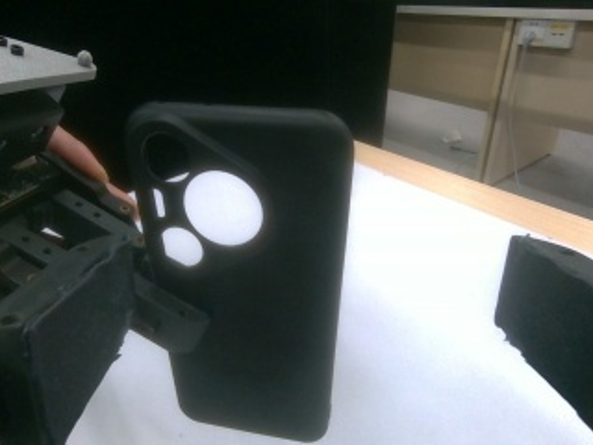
<question>Along the viewing direction, how far away is point 516,139? Reply in plain English.</question>
<answer>About 169 centimetres from the camera.</answer>
<question>what depth is point 286,351 at
Reply in plain English.</question>
<answer>It's roughly 16 centimetres from the lens.</answer>
<question>What's the distance to point 364,25 from the camera position? Reply in plain English.</question>
<answer>Looks like 137 centimetres.</answer>
<question>What's the depth of point 41,210 in this frame? Reply in plain English.</question>
<answer>17 centimetres or so.</answer>
<question>What distance separates point 403,269 from the camera? Reply in plain English.</question>
<answer>36 centimetres or so.</answer>
<question>farther from camera: point 147,23 than point 430,80? (yes/no)</question>
<answer>No.</answer>
